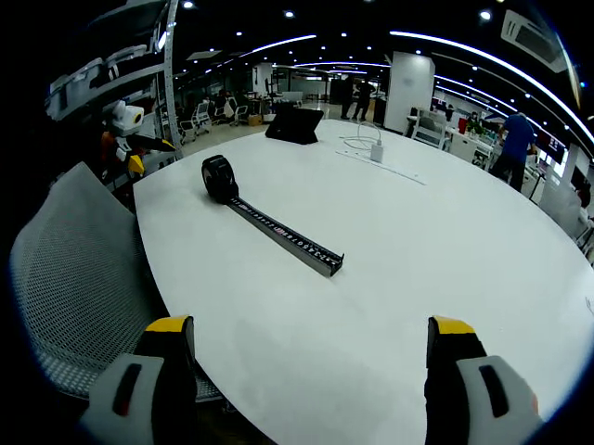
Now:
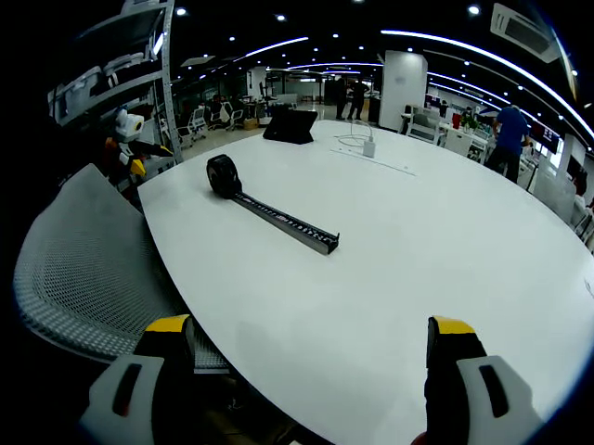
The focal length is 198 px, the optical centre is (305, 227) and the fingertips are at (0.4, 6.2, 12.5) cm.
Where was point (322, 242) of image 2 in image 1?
[324, 262]
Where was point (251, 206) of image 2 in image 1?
[248, 214]
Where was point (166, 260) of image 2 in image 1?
[154, 269]
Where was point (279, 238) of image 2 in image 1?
[277, 254]
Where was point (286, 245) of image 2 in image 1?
[284, 262]
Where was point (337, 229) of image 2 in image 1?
[341, 247]
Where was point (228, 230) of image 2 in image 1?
[221, 241]
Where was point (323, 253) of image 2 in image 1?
[325, 275]
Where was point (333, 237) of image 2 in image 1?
[337, 258]
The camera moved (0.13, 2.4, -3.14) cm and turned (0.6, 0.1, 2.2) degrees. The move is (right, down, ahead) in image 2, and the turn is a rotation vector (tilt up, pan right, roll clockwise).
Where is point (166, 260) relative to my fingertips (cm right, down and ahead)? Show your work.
Same point in image 1: (154, 269)
Lens distortion: too large to triangulate
Depth by eye: about 26.0 cm
Right of the camera: about -22.5 cm
Down from the camera: about 5.2 cm
From the fingertips = (right, down, depth) - fingertips = (-22.5, 5.2, 26.0) - (0.4, 6.2, 12.5) = (-22.9, -1.0, 13.5) cm
Would closing now pinch that exact spot? no
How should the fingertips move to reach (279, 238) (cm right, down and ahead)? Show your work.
Same point in image 1: (277, 254)
Lens distortion: small
Without the rotation = (277, 254) rotated by (-0.6, -0.1, -2.2) degrees = (278, 257)
Shift in y = 257 - 238 = 19 px
Pixels from centre = 257 - 227 = 30 px
Depth = (focal length * move down - pixels from centre * move ahead) / shift = (198 * 2.4 - 30 * (-3.14)) / 19 = (475.2 - (-94.2)) / 19 = 569.4 / 19 = 30.0 cm
Right of the camera = (x - centre x) * depth / focal length = (279 - 305) * 30.0 / 198 = -3.9 cm
Down from the camera = (y - centre y) * depth / focal length = (238 - 227) * 30.0 / 198 = 1.7 cm
From the fingertips = (right, down, depth) - fingertips = (-3.9, 1.7, 30.0) - (0.4, 6.2, 12.5) = (-4.3, -4.5, 17.5) cm
Would closing now pinch that exact spot? no
